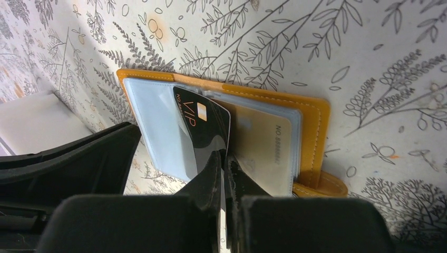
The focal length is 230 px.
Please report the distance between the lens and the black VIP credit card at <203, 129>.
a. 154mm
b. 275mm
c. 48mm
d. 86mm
a
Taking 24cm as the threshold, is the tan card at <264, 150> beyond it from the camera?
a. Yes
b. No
b
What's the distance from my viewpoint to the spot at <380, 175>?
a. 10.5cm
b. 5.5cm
a
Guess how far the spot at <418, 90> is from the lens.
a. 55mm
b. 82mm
b
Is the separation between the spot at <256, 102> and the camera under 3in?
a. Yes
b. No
b
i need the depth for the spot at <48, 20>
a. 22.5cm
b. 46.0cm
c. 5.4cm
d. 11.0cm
a
